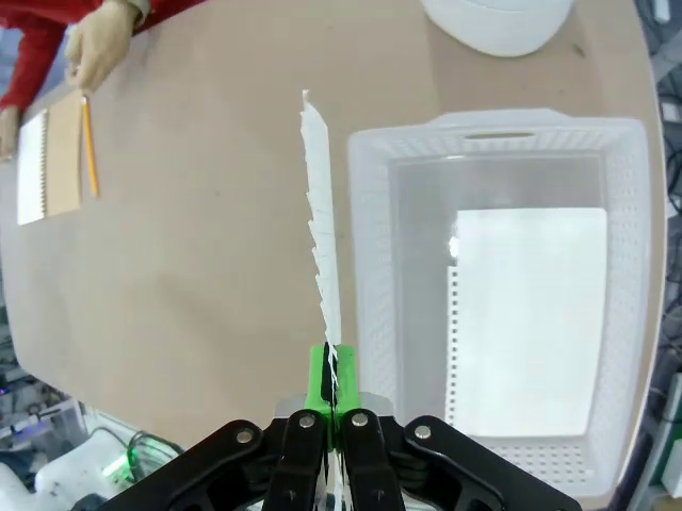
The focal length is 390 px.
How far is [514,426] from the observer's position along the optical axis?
0.318 m

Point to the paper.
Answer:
(321, 225)

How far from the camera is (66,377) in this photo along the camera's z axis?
1.982ft

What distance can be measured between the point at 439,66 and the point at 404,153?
90mm

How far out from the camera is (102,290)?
510 millimetres

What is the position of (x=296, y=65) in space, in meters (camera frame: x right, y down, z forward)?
(-0.044, -0.201, 0.354)

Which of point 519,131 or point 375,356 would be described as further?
point 375,356

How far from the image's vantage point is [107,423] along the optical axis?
0.804 metres

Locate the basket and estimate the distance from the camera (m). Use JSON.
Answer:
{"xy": [367, 266], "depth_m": 0.286}

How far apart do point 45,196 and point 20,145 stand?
0.626ft

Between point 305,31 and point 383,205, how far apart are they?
0.204m

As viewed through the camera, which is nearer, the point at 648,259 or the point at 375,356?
the point at 648,259

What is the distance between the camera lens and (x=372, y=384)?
29.4 centimetres

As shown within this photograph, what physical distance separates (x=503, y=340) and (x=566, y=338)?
5.8cm

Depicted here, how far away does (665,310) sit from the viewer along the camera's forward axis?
0.921 metres

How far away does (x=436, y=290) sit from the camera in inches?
13.04

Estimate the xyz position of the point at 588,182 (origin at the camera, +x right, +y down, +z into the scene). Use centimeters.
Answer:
(20.7, -6.9, 27.1)

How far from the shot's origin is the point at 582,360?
0.289 m

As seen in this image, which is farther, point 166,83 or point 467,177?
point 166,83
